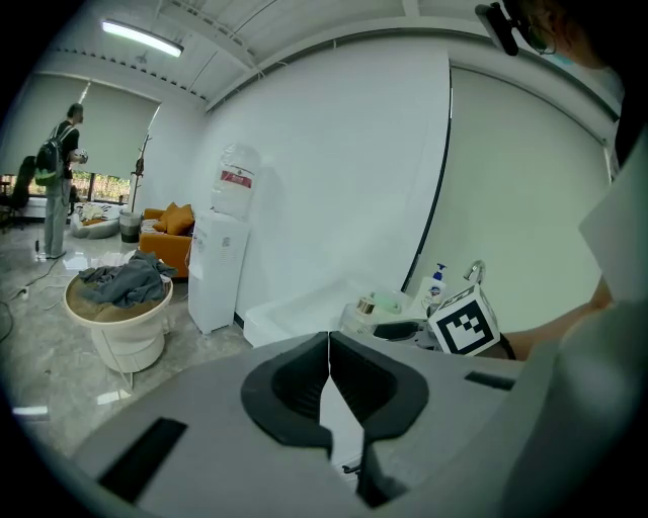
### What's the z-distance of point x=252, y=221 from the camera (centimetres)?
I'd say 102.1 cm.

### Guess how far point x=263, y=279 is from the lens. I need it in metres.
0.964 m or so.

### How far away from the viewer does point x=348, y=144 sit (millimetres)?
The depth is 692 mm.

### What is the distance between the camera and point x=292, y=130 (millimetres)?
Roughly 882 mm from the viewpoint.

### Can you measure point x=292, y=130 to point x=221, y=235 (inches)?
Roughly 34.2 in in a straight line.

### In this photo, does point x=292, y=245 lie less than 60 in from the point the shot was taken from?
yes

